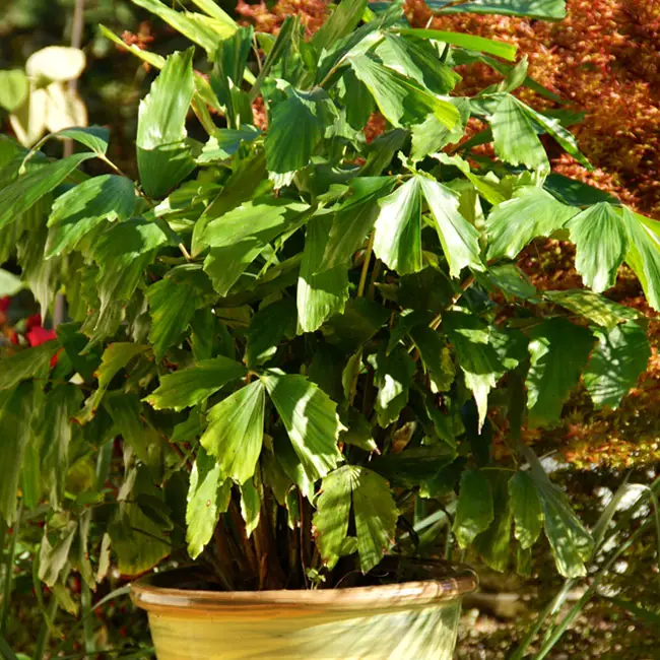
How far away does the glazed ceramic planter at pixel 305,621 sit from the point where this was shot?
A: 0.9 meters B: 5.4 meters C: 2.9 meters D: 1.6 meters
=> D: 1.6 meters
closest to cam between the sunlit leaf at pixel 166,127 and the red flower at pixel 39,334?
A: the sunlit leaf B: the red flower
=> A: the sunlit leaf
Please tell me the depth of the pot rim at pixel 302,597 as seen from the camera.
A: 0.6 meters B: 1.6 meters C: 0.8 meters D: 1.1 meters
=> B: 1.6 meters
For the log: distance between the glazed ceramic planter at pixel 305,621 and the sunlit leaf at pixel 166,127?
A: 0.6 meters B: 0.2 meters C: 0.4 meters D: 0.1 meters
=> A: 0.6 meters
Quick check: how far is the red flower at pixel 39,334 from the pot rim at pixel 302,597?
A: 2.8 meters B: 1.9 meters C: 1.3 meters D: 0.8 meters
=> D: 0.8 meters
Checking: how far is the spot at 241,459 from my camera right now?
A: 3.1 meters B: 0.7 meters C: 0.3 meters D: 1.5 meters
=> D: 1.5 meters
